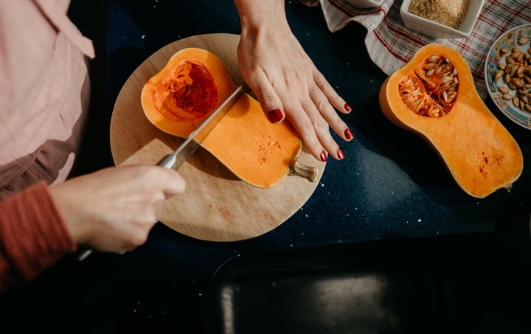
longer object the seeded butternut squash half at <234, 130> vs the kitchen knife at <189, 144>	the kitchen knife
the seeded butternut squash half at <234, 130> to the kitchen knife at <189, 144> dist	2.7in
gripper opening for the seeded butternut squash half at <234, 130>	3.5in
